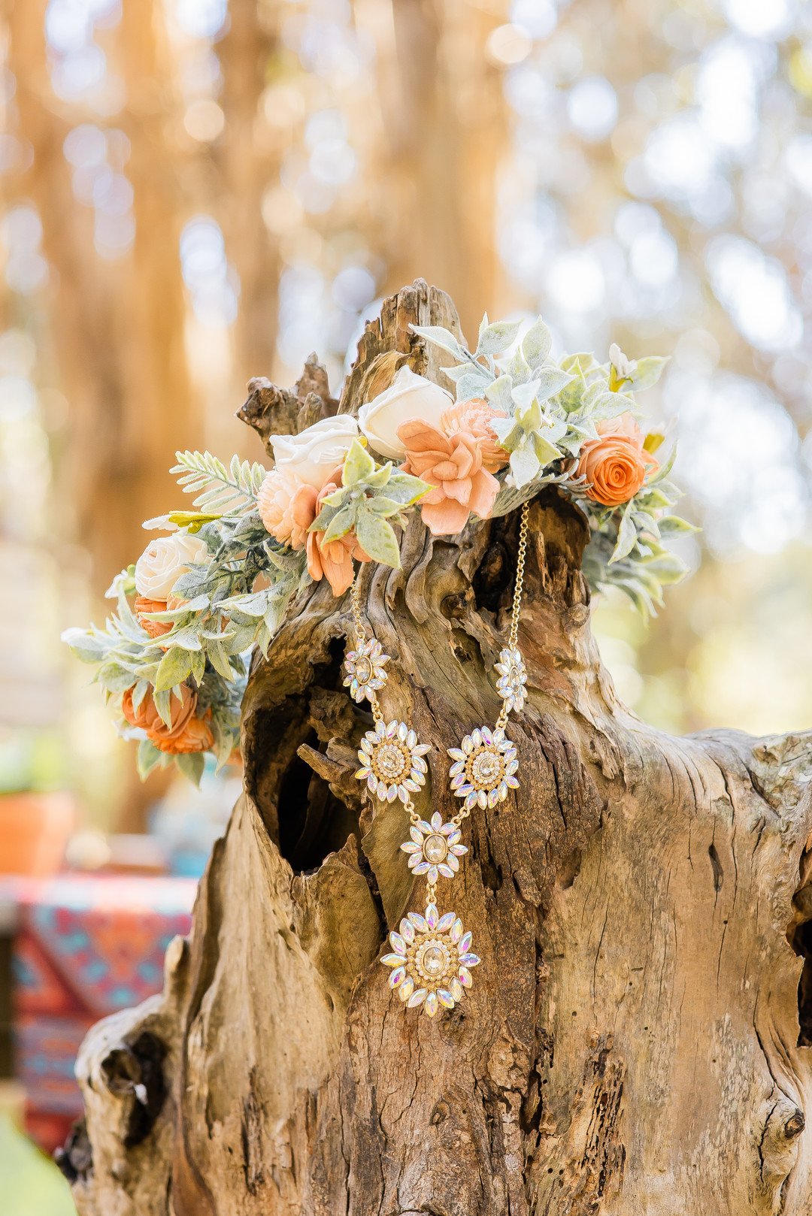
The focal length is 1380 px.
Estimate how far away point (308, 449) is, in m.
0.568
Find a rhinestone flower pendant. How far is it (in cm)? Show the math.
Location: (430, 961)
Endpoints: (428, 1017), (432, 903)
Span in the image = sqrt((432 - 428)**2 + (1017 - 903)**2) = 114 px
Physical span ~ 4.6 cm
Distance = focal length * physical span / span in the image = 1380 * 4.6 / 114 = 55.7 cm
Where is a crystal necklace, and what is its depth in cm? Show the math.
Location: (431, 839)
Endpoints: (428, 1014), (526, 503)
Span in the image = sqrt((526 - 428)**2 + (1014 - 503)**2) = 520 px
Physical span ~ 21.5 cm
Distance = focal length * physical span / span in the image = 1380 * 21.5 / 520 = 57.1 cm
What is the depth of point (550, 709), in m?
0.611
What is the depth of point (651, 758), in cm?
62.1
